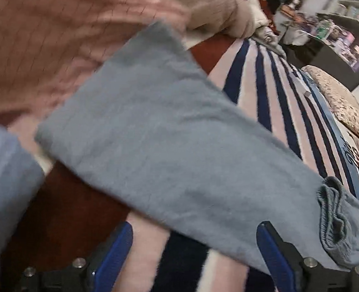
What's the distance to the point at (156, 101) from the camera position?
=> 18.9 cm from the camera.
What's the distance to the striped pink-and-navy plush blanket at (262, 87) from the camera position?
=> 42.6 cm from the camera.
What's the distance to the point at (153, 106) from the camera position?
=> 18.5 cm from the camera.
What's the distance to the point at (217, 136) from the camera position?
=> 20.3 cm from the camera.
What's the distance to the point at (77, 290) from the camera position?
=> 4.9 cm from the camera.
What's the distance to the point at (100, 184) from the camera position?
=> 13.2 cm from the camera.
